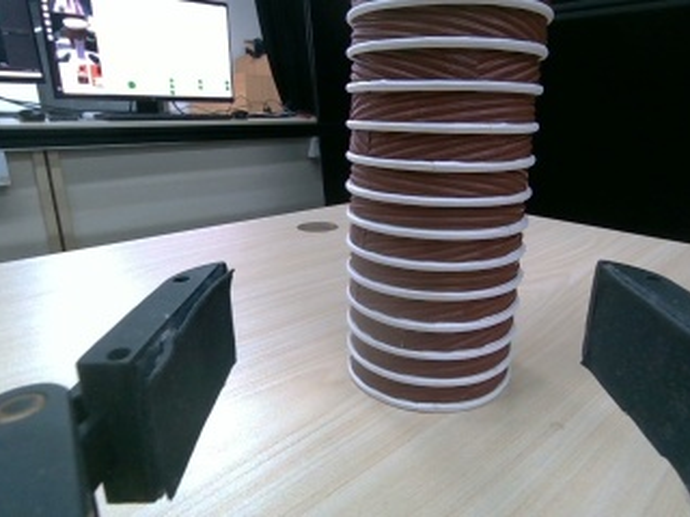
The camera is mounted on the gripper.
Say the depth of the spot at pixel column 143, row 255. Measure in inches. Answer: 18.1in or so.
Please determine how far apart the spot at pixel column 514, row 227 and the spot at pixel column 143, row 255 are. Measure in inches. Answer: Straight line: 14.6in.
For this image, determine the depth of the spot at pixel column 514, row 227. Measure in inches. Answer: Somewhere near 8.0in.
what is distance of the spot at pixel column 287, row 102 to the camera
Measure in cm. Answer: Somewhere near 198.4cm.
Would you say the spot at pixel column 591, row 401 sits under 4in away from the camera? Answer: no
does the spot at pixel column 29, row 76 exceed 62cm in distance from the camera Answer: yes
